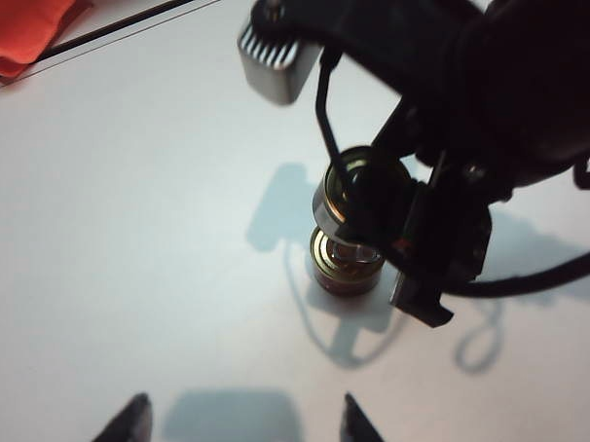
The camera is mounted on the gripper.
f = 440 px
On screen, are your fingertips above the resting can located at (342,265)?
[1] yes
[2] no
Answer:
2
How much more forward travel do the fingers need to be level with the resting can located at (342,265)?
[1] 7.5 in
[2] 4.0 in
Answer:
1
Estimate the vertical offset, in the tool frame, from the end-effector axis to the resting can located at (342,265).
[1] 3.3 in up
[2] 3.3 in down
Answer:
2
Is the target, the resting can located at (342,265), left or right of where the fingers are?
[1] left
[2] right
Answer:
2
